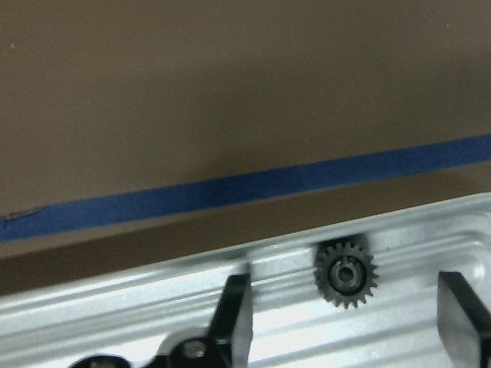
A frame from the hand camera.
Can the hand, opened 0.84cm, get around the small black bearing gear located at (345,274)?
No.
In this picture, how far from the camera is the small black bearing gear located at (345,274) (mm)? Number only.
155
